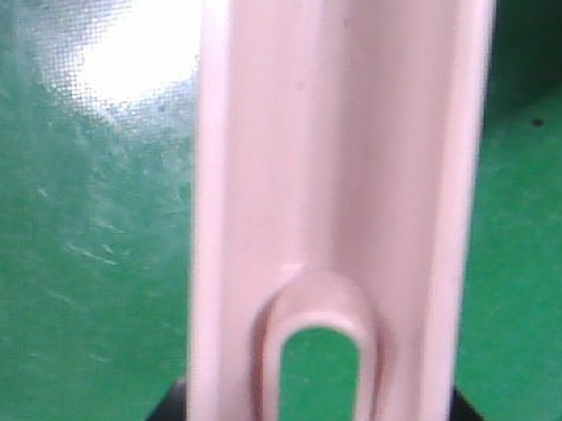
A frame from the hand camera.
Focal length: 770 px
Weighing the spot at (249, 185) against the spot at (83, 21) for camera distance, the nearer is the spot at (249, 185).
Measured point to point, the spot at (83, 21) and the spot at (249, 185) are 8.9 cm apart.
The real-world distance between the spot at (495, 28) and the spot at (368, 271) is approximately 8.0 cm.
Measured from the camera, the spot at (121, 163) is 19.4 cm away.
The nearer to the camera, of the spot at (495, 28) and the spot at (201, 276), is the spot at (201, 276).
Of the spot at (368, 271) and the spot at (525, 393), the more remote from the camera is the spot at (525, 393).
